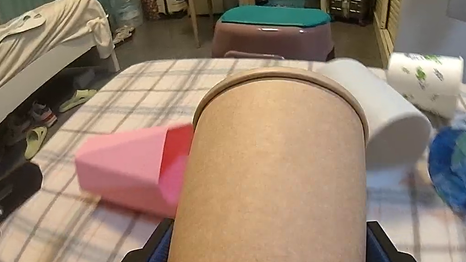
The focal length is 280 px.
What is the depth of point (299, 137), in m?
0.099
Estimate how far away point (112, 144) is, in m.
0.180
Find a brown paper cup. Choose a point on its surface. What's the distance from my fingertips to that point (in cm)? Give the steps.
Where the fingertips would meet: at (273, 225), depth ≈ 12.9 cm
Brown paper cup: at (269, 236), depth ≈ 7.9 cm
Ahead = object depth - fingertip depth = 7.9 - 12.9 = -5.0 cm
Right of the fingertips ≈ -0.1 cm
Down from the fingertips ≈ -1.1 cm
Total distance = √(ahead² + right² + down²) = √((-5.0)² + (-0.1)² + (-1.1)²) = 5.1 cm
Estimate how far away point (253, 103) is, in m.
0.108
